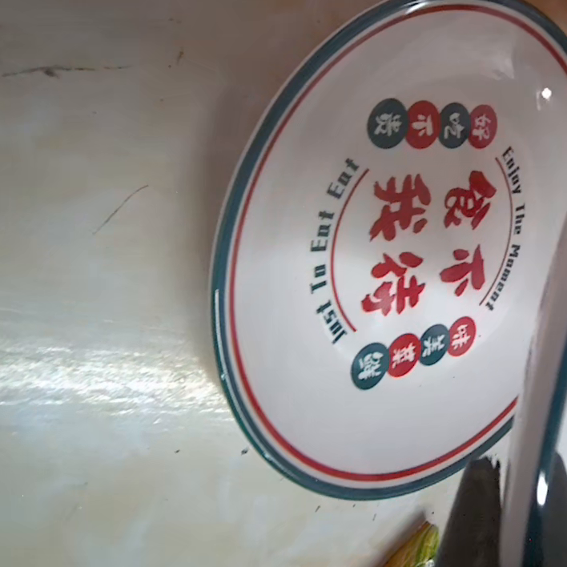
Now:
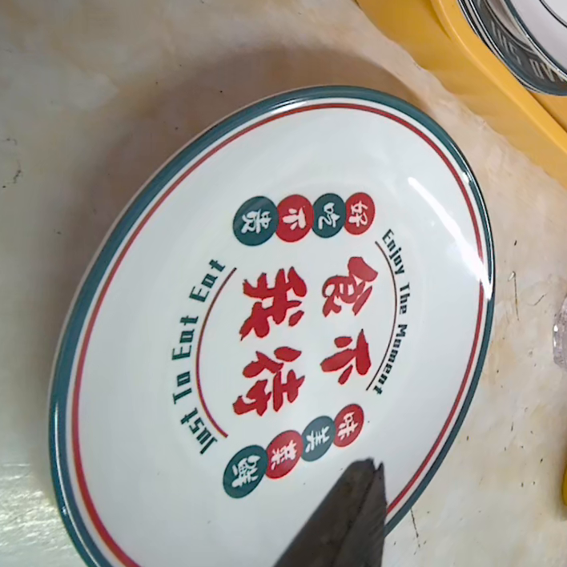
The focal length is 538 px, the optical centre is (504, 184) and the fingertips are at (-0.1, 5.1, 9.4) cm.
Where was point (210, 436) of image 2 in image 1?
[341, 329]
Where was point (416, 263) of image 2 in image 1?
[532, 183]
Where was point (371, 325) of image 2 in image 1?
[488, 242]
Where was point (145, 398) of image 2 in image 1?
[287, 283]
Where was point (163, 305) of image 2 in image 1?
[305, 197]
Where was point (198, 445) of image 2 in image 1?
[330, 335]
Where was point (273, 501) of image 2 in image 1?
[392, 398]
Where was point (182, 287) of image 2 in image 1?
[321, 182]
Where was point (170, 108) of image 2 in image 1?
[313, 0]
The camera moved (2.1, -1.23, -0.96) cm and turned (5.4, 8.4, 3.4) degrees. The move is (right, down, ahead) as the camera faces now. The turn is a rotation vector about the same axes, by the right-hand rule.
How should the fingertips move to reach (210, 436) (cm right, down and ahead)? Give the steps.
Same point in image 1: (341, 329)
Lens distortion: small
With the camera's turn undone = (341, 329) rotated by (-5.4, -8.4, -3.4) degrees = (255, 408)
Disparity in x = 255 - 210 = 45 px
Pixels from centre = 255 - 504 = -249 px
Depth = (focal length × move right - pixels from centre × move ahead) / disparity = (538 × 2.1 - (-249) × (-0.96)) / 45 = (1129.8 - 239.04) / 45 = 890.76 / 45 = 19.8 cm
Right of the camera ≈ -10.9 cm
Down from the camera ≈ 8.7 cm
Offset = (right, down, depth) - fingertips = (-10.9, 8.7, 19.8) - (-0.1, 5.1, 9.4) = (-10.8, 3.6, 10.4) cm
Between the fingers? no
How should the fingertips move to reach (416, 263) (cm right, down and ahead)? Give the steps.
Same point in image 1: (532, 183)
Lens distortion: small
With the camera's turn undone = (532, 183) rotated by (-5.4, -8.4, -3.4) degrees = (454, 235)
Disparity in x = 454 - 416 = 38 px
Pixels from centre = 454 - 504 = -50 px
Depth = (focal length × move right - pixels from centre × move ahead) / disparity = (538 × 2.1 - (-50) × (-0.96)) / 38 = (1129.8 - 48) / 38 = 1081.8 / 38 = 28.5 cm
Right of the camera ≈ -4.7 cm
Down from the camera ≈ 3.9 cm
Offset = (right, down, depth) - fingertips = (-4.7, 3.9, 28.5) - (-0.1, 5.1, 9.4) = (-4.6, -1.2, 19.1) cm
Between the fingers? no
